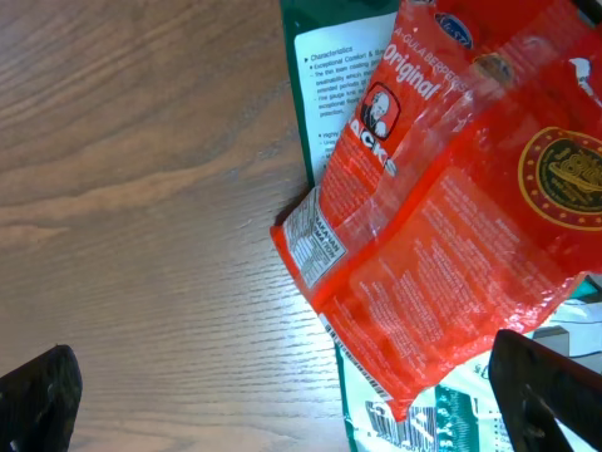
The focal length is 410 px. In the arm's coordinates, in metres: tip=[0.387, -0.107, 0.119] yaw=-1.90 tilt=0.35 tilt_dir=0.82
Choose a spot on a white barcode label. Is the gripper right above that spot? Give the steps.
White barcode label: at (316, 246)
Where the gripper would land: (331, 265)
Error right in the image ≈ -0.008 m
Error up in the image ≈ 0.005 m
Image right, in the arm's axes = (cos(yaw), sin(yaw)) = (cos(-1.90), sin(-1.90)) = (-0.323, -0.946)
Image up, in the arm's axes = (-sin(yaw), cos(yaw)) = (0.946, -0.323)
Move = error right × image right + error up × image up = -0.008 × (-0.323, -0.946) + 0.005 × (0.946, -0.323) = (0.007, 0.006) m
Goal = tip + move = (0.387, -0.107) + (0.007, 0.006) = (0.394, -0.101) m
Length of the move = √(0.007² + 0.006²) = 0.009 m
Lined up (within 0.02 m)? 0.009 < 0.02, so yes
